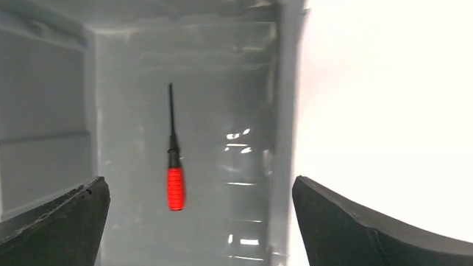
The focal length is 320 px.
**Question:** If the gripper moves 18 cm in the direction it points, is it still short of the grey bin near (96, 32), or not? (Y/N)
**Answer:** Y

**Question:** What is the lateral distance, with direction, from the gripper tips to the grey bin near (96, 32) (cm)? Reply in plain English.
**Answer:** The side offset from the fingertips to the grey bin near (96, 32) works out to 14.8 cm to the left.

